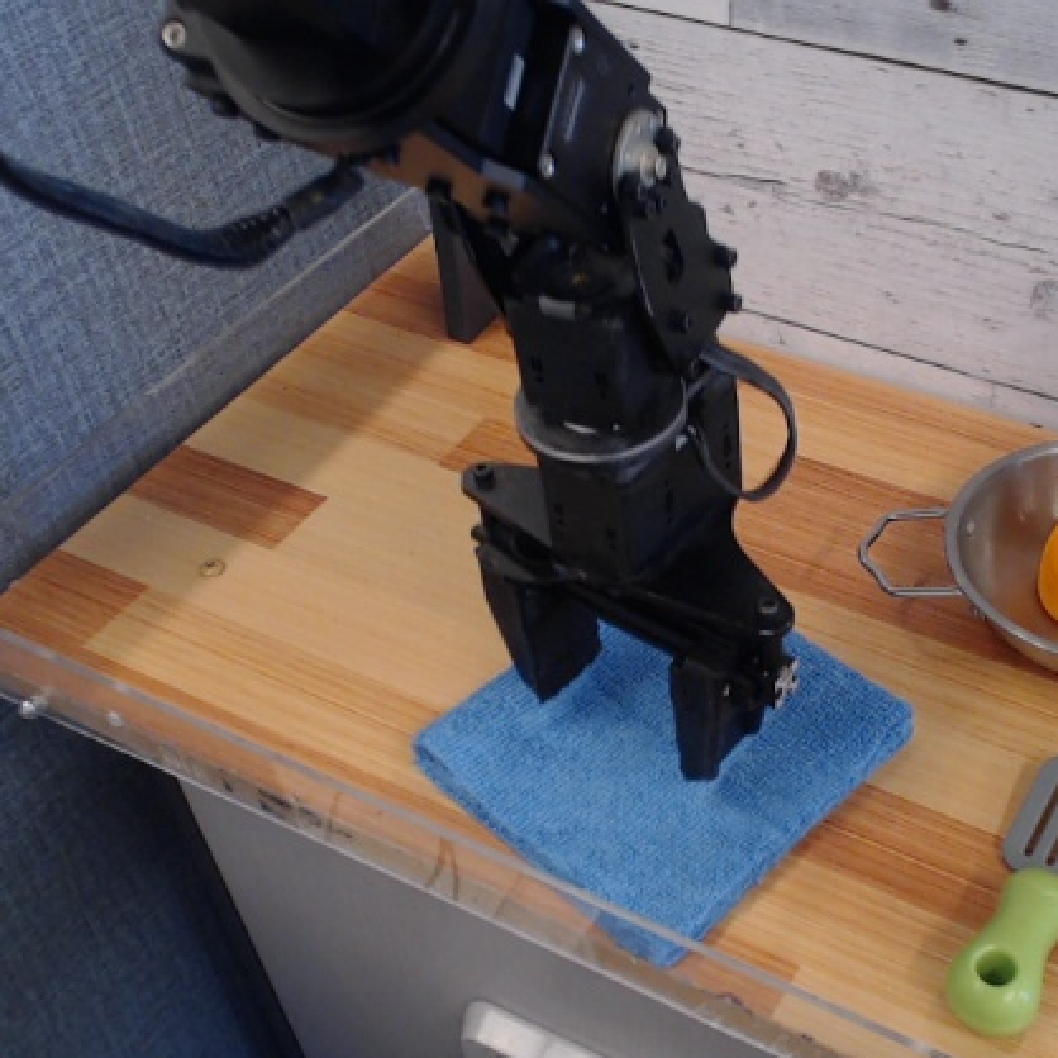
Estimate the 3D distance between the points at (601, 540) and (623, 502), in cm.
1.7
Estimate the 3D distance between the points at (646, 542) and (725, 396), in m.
0.040
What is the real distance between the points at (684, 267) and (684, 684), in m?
0.106
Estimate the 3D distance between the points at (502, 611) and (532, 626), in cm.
0.9
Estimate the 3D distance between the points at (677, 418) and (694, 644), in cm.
6.3
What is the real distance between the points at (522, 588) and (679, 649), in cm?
4.7
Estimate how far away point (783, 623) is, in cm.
36.3
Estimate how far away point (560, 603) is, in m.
0.426
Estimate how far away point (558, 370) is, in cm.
33.7
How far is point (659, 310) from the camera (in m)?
0.318
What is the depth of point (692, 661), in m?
0.376
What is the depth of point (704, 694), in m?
0.379
